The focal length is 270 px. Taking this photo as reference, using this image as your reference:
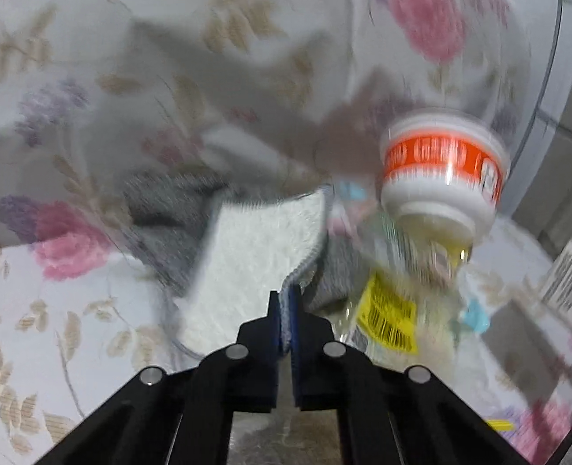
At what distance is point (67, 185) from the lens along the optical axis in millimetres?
181

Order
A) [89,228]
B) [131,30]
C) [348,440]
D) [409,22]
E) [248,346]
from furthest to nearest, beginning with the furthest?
[89,228] > [409,22] > [131,30] > [248,346] > [348,440]

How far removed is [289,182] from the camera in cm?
26.9

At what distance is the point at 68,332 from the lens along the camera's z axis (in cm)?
16.3

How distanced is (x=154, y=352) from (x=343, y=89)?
25.4 cm

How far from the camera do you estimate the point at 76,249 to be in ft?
0.75

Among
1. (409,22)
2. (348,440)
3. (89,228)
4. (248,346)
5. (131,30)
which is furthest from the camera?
(89,228)

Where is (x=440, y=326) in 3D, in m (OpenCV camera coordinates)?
(0.118, 0.072, 0.175)

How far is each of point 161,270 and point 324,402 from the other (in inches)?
6.30

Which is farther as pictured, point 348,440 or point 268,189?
point 268,189

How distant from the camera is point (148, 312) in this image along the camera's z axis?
18.3 centimetres

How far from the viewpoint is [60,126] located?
5.60 inches

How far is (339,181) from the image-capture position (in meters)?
0.29

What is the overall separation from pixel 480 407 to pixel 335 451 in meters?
0.12

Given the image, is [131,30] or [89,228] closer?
[131,30]

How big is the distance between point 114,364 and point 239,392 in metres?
0.15

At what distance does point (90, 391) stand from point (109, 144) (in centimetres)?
18.6

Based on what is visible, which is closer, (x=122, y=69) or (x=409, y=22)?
(x=122, y=69)

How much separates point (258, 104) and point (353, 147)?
108mm

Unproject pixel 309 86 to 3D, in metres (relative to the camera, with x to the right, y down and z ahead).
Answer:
(0.019, -0.120, 0.200)

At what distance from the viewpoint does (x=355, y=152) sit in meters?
0.27

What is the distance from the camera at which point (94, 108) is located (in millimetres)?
147

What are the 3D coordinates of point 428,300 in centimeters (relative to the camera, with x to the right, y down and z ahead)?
(11.1, 5.3, 18.6)
